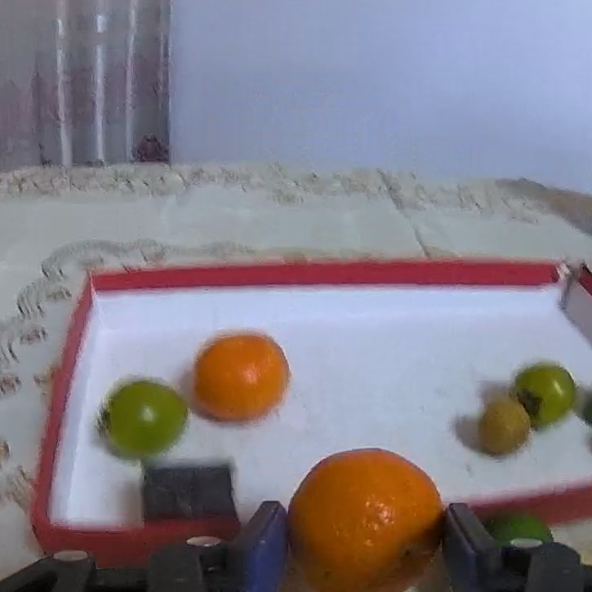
Prompt: Would moving the gripper leftward in the image take it from the orange at <242, 371> toward the green tomato-like fruit at <141, 419>? Return JSON.
Response: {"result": "yes"}

Prompt: Sweeping the green tomato-like fruit at <141, 419> away from the orange at <242, 371> means moving it which way in the image, left or right? Return JSON.
Response: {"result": "left"}

